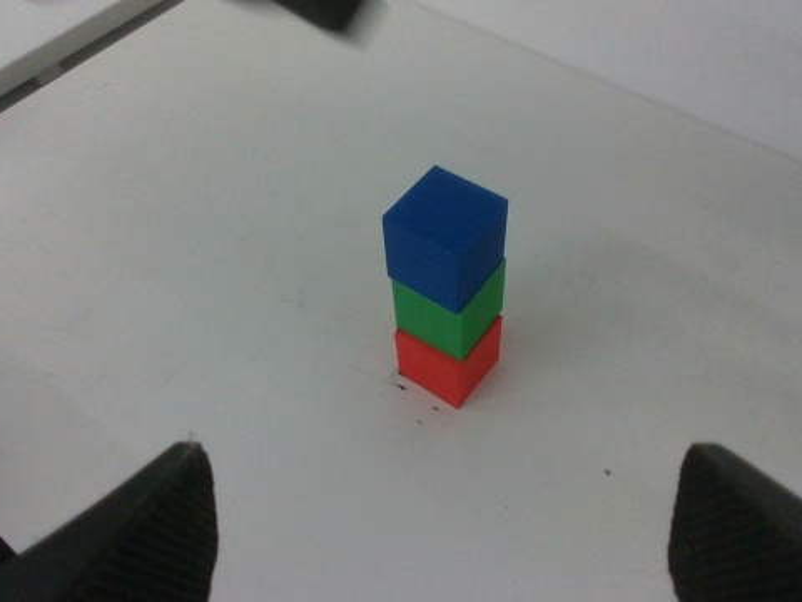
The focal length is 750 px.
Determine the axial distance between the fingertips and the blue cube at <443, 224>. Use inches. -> 11.1 inches more.
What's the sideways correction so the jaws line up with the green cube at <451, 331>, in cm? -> About 2.1 centimeters right.
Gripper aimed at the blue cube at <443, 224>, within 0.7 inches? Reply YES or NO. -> NO
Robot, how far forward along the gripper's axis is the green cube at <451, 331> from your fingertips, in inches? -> Close to 11.9 inches.
